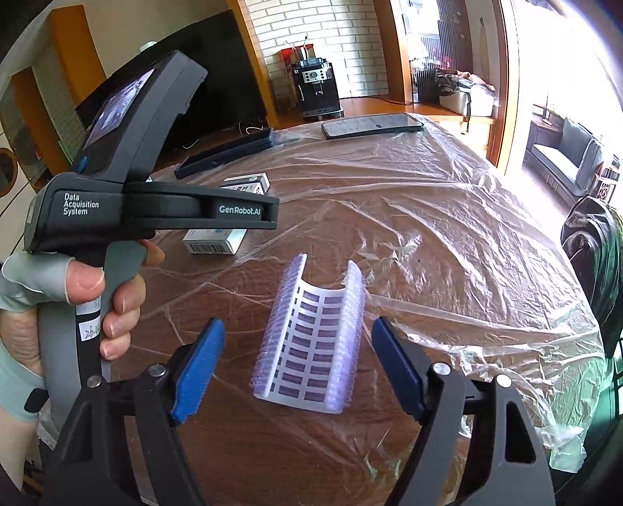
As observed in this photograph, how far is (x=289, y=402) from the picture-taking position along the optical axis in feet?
0.338

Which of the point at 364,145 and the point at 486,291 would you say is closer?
the point at 486,291

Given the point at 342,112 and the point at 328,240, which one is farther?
the point at 342,112

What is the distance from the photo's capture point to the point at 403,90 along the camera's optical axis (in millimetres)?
1097

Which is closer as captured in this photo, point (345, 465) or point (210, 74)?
point (345, 465)

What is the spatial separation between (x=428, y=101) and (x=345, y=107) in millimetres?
577

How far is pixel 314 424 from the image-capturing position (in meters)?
0.097

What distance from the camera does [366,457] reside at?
0.081 meters

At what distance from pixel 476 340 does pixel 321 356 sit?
87mm

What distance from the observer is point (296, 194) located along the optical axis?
0.215 metres

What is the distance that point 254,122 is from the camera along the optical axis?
1.206 metres

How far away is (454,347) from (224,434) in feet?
0.431

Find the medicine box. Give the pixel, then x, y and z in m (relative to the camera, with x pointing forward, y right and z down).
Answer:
(216, 239), at (0.176, -0.064, -0.018)

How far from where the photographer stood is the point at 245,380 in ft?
0.391

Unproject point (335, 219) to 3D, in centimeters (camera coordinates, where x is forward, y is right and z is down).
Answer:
(18.3, 2.7, -3.3)

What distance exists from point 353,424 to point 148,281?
0.200m

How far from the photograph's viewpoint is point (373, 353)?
4.48 inches

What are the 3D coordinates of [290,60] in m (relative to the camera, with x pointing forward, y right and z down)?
(1.099, -0.057, -1.254)
